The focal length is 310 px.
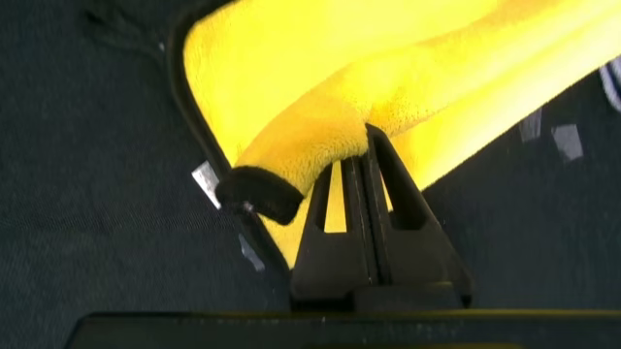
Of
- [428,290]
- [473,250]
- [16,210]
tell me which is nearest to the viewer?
[428,290]

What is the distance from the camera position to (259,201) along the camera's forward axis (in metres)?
0.101

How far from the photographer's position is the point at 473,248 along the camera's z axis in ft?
0.700

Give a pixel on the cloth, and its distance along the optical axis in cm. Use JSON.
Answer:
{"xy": [320, 145], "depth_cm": 11.0}

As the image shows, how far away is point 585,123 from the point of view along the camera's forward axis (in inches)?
8.99

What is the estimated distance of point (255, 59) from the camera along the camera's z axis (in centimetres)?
17.6

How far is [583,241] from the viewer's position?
0.232 m

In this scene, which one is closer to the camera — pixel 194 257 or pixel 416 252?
pixel 416 252

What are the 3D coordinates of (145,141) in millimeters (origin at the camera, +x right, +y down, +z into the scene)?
(-87, -17, 170)

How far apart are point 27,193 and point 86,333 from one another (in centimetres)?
14.8

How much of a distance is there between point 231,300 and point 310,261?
122mm

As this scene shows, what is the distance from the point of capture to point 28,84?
15.9 cm

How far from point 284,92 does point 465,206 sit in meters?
0.142

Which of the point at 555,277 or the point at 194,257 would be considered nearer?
the point at 194,257

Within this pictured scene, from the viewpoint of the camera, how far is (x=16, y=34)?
15.8cm

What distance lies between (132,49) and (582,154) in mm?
309

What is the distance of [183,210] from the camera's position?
0.175 metres

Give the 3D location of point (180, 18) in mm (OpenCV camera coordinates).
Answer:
(-68, -85, 171)
